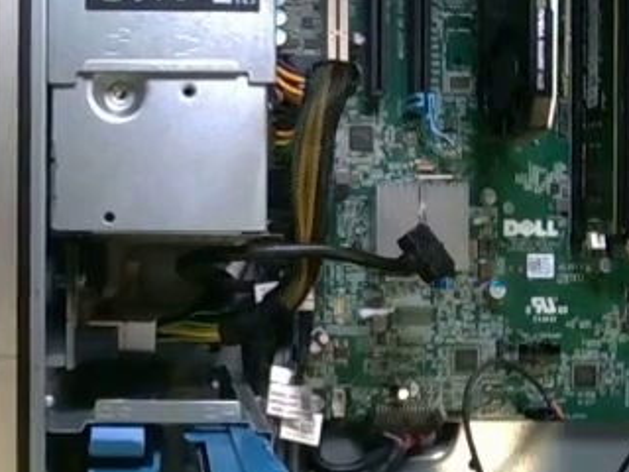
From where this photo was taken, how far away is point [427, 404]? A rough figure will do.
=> 388 mm
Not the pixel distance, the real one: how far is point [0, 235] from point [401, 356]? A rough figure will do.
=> 212 mm
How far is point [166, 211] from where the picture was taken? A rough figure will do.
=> 225 mm
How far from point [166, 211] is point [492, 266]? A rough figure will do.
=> 213 mm
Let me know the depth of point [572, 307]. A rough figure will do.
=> 401 mm
